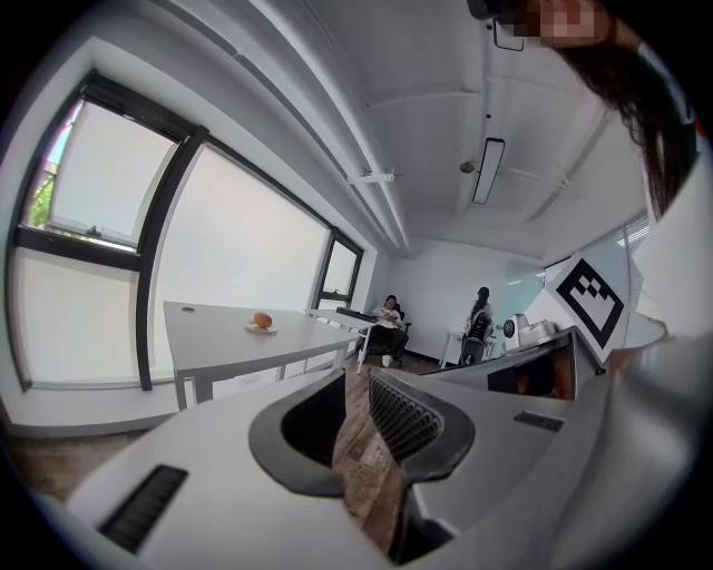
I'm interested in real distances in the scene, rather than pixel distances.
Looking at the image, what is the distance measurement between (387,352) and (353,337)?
1702mm

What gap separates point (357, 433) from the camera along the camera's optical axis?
103.1 cm

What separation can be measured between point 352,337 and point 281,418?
86.6cm

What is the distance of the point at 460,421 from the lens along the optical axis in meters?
0.049

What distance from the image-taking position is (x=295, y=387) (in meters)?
0.073

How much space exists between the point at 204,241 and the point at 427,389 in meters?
1.320

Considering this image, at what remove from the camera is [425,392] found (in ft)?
0.237

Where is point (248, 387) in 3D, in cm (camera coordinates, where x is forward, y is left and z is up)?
(115.4, 93.2, -88.4)

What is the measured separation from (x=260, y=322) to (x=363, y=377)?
1.680 metres

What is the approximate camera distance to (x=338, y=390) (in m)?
0.088

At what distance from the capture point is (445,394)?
6.9 cm

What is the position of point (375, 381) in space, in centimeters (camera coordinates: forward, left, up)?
(9.3, -1.1, -5.8)

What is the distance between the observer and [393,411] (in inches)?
3.05

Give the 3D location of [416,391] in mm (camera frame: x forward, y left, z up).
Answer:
(75, -29, -54)

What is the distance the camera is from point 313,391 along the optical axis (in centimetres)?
7.2

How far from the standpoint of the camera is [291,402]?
0.062m

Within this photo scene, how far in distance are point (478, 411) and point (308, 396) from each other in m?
0.074
